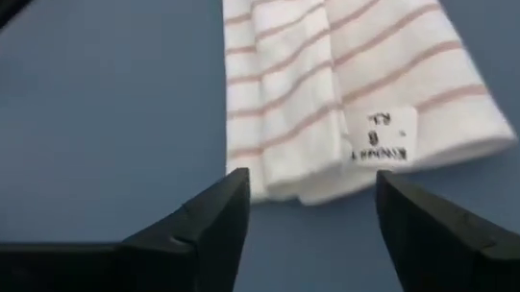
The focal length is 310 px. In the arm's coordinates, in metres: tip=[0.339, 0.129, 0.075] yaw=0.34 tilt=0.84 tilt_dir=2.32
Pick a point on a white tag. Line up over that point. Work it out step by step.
White tag: at (383, 128)
Where the gripper would land: (363, 209)
Gap right in the image ≈ 0.018 m
Gap up in the image ≈ 0.044 m
Image right, in the arm's axes = (cos(yaw), sin(yaw)) = (cos(0.34), sin(0.34)) = (0.943, 0.333)
Image up, in the arm's axes = (-sin(yaw), cos(yaw)) = (-0.333, 0.943)
Move = gap right × image right + gap up × image up = 0.018 × (0.943, 0.333) + 0.044 × (-0.333, 0.943) = (0.002, 0.047) m
New position = tip + move = (0.339, 0.129) + (0.002, 0.047) = (0.341, 0.176) m
Length of the move = √(0.002² + 0.047²) = 0.047 m
Lined up before the move (within 0.02 m)? 0.047 ≥ 0.02, so no
